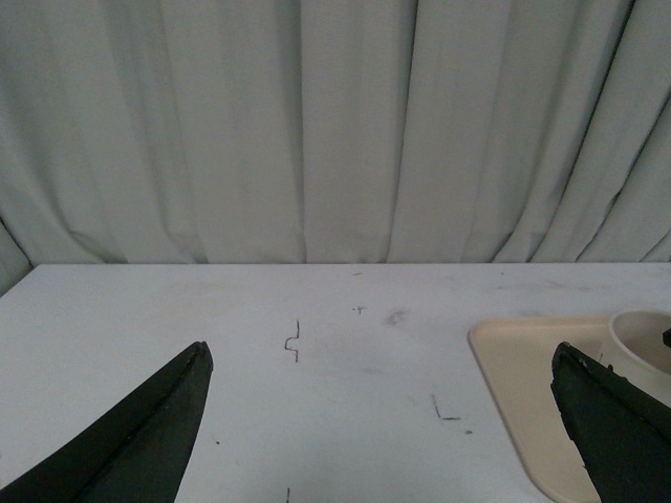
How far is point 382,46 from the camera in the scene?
16.99 inches

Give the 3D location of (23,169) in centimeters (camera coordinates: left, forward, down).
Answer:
(37.7, 50.1, -10.7)

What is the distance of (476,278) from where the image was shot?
1.955ft

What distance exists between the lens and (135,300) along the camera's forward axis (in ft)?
1.786

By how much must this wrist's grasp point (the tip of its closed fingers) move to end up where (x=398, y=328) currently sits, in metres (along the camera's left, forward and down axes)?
(-0.067, 0.399, 0.063)

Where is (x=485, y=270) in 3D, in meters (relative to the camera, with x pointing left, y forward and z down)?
(-0.222, 0.616, 0.020)

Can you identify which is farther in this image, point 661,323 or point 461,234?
point 461,234

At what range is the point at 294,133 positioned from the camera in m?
0.492

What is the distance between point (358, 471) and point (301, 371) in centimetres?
12.4

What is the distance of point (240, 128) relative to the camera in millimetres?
479

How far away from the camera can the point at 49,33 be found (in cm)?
41.3

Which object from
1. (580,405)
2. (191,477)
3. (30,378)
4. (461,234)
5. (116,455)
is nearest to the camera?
(116,455)

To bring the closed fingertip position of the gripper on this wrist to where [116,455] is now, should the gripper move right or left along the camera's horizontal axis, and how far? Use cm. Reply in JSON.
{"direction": "left", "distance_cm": 4.3}

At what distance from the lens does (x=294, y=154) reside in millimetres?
505

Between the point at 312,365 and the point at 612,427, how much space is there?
0.384 meters

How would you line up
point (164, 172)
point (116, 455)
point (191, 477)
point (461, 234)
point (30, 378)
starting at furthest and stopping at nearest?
point (461, 234) → point (164, 172) → point (30, 378) → point (191, 477) → point (116, 455)

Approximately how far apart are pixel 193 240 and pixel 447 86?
383 mm

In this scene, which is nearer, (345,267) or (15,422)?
(15,422)

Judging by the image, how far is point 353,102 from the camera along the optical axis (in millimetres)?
462

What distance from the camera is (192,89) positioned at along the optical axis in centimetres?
44.8

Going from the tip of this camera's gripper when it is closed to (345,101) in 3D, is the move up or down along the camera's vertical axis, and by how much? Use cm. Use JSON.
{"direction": "up", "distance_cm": 19.4}

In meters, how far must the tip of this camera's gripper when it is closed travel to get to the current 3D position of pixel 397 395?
0.334

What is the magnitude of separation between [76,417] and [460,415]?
1.177ft

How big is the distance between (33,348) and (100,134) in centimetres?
25.3

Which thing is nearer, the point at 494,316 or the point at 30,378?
the point at 30,378

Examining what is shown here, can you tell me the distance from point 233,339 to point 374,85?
0.325 metres

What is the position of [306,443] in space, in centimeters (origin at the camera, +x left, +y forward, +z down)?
(2.5, 36.4, 16.3)
